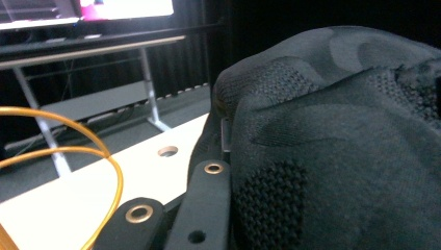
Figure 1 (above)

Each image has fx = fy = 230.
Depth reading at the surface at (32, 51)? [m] 0.837 m.
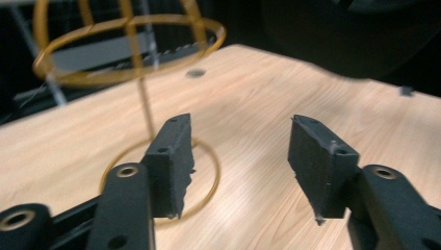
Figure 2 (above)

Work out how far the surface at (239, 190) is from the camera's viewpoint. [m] 0.288 m.
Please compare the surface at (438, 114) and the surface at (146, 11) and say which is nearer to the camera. The surface at (438, 114).
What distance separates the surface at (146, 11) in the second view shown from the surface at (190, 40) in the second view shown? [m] 0.976 m.
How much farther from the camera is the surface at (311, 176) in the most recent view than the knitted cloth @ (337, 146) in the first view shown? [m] 0.027 m.
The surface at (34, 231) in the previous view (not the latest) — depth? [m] 0.355 m.
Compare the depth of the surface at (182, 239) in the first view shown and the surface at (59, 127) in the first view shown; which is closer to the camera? The surface at (182, 239) in the first view shown.
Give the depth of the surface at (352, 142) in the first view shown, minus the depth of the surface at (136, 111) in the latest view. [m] -0.388 m.
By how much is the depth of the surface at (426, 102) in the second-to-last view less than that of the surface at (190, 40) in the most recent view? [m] 2.552 m.
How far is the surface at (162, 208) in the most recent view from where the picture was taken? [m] 0.078 m.
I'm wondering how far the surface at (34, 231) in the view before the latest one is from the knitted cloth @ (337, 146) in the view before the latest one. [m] 0.469 m.
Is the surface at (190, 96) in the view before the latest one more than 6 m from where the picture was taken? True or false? False.
